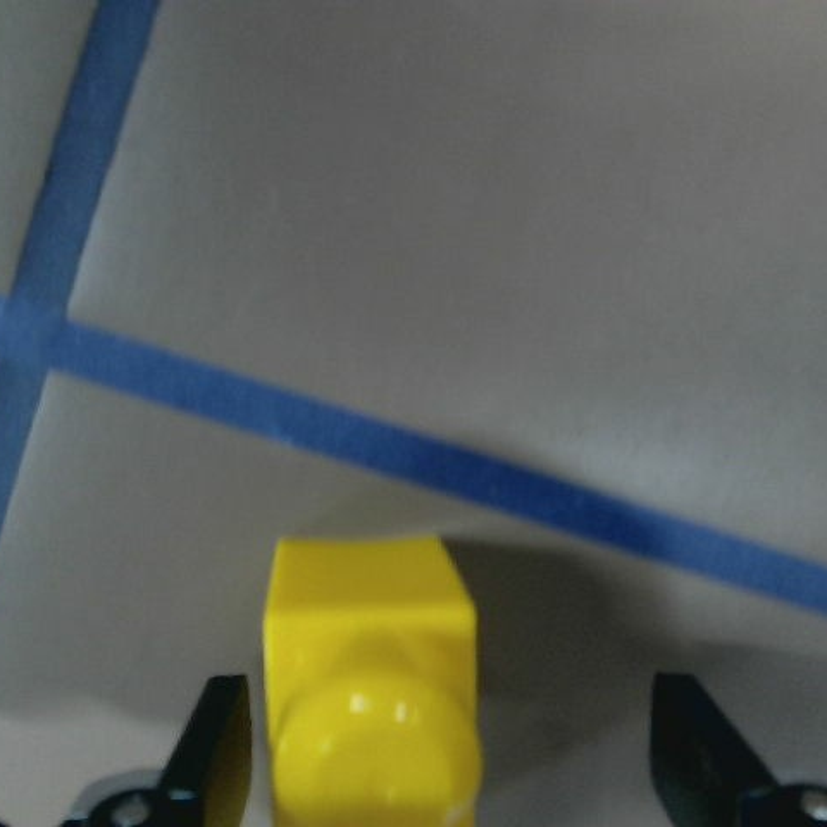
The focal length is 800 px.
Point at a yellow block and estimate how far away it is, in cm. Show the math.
Position in the image: (369, 621)
Endpoints: (266, 684), (476, 681)
Span in the image = sqrt((476 - 266)^2 + (684 - 681)^2) = 210 px
Real span: about 3.0 cm
Distance = focal length * real span / span in the image = 800 * 3.0 / 210 = 11.4 cm
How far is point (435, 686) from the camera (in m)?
0.106
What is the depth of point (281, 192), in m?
0.145
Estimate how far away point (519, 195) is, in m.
0.149
